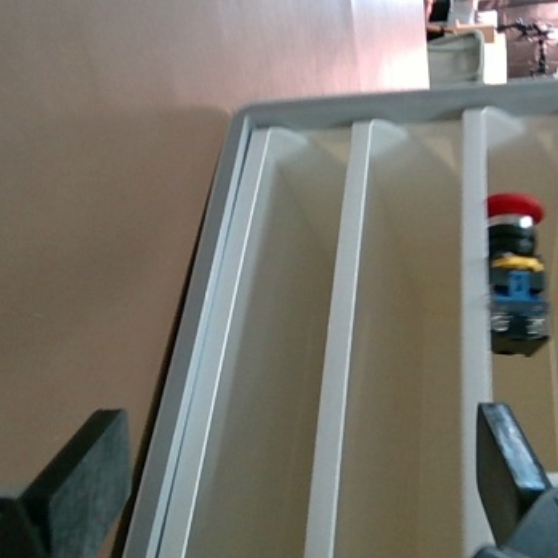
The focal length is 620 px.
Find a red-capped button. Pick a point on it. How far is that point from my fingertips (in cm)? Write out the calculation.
Where the fingertips would meet: pixel (305, 423), depth ~ 16.4 cm
Red-capped button: pixel (509, 204), depth ~ 32.5 cm
Forward = object depth - fingertip depth = 32.5 - 16.4 = 16.1 cm
Right of the fingertips ~ 9.6 cm
Down from the fingertips ~ -5.4 cm
Total distance = sqrt(forward**2 + right**2 + down**2) = sqrt(16.1**2 + 9.6**2 + (-5.4)**2) = 19.5 cm
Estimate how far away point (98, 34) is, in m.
0.264
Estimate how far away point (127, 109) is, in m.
0.285
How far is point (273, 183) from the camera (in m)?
0.390
